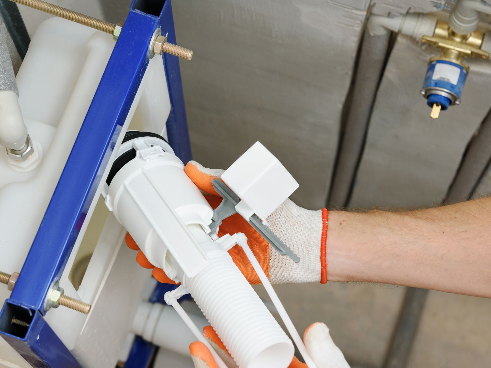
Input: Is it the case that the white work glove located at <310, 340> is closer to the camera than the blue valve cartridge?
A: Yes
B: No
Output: A
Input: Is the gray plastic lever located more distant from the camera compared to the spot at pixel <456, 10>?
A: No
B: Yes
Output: A
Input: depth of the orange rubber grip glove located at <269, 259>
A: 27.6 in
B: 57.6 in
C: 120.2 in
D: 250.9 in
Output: A
